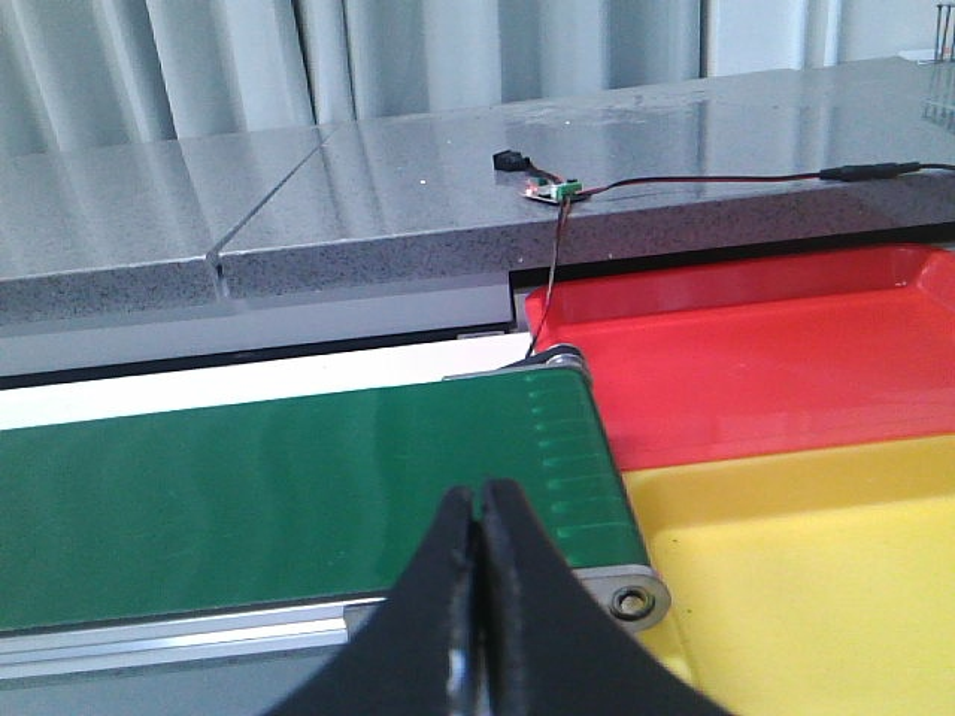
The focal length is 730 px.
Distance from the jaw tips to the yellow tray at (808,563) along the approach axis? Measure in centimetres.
18.7 centimetres
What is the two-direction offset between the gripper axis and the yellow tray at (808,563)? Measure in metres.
right: 0.150 metres; down: 0.145 metres
